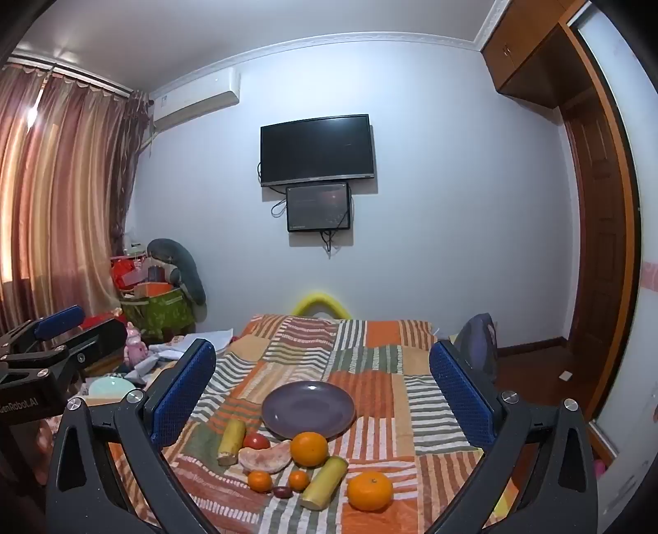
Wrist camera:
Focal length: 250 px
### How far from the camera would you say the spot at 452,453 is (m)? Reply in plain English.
In this image, the depth of the spot at 452,453 is roughly 0.32 m.

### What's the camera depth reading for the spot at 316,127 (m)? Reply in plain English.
The spot at 316,127 has a depth from the camera of 1.43 m.

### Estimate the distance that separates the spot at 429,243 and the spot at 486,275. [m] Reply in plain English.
The vector from the spot at 429,243 to the spot at 486,275 has a length of 0.48 m.

